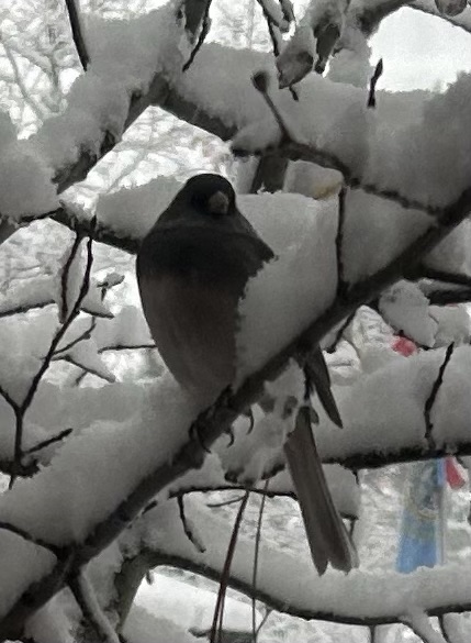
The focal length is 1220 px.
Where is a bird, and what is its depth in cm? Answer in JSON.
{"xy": [209, 325], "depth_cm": 46.9}
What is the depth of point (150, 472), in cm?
38.6
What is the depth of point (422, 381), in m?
0.458
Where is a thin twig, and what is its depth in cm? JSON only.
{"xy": [51, 353], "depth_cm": 40.5}
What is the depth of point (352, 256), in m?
0.332
